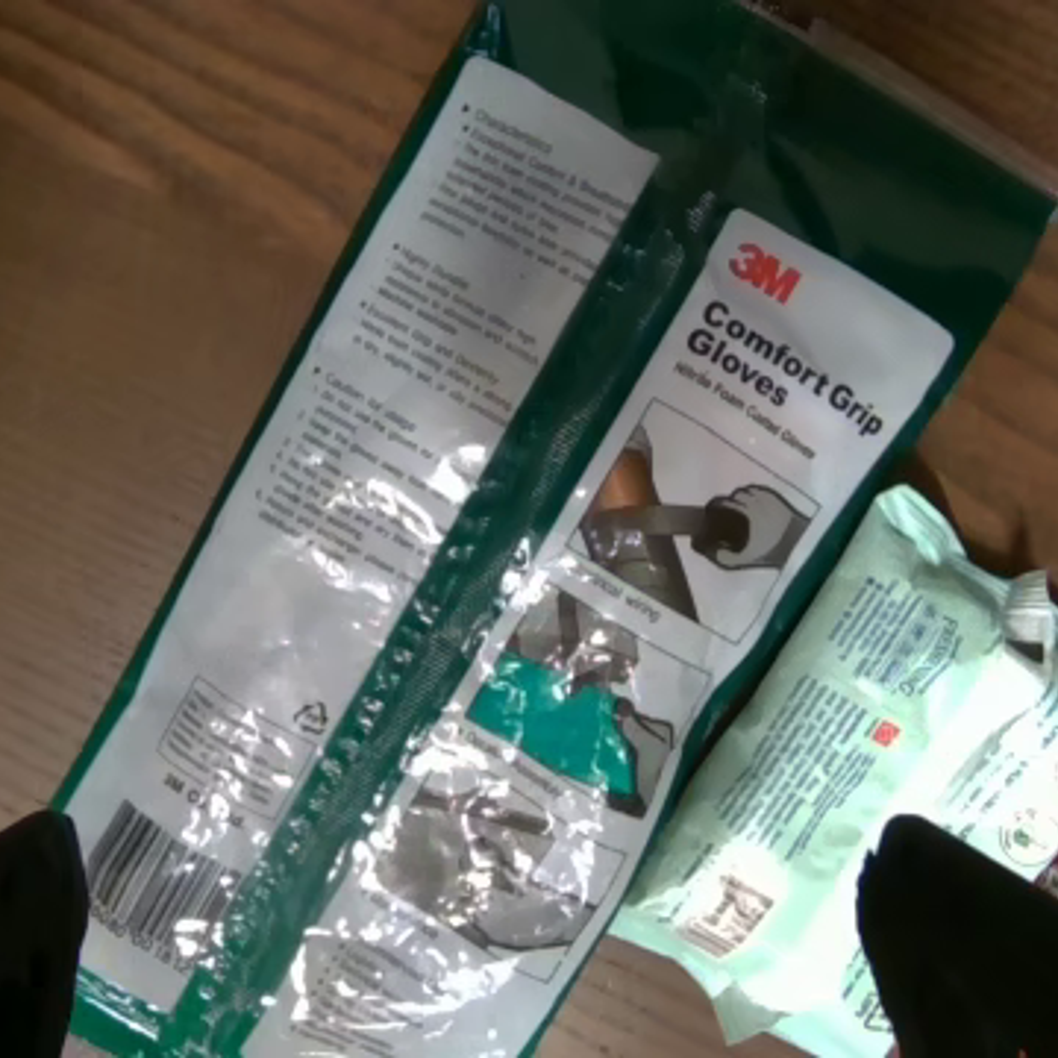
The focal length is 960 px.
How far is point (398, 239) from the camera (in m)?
0.22
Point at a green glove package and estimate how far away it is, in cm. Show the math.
Pixel: (689, 251)
Edge pixels: (260, 420), (724, 707)
Span in pixels = √((724 - 260)² + (707 - 420)²) = 546 px
Actual span ≈ 12.8 cm
Depth = focal length · actual span / span in pixels = 960 · 12.8 / 546 = 22.5 cm
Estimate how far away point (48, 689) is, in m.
0.25
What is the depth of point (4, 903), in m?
0.08
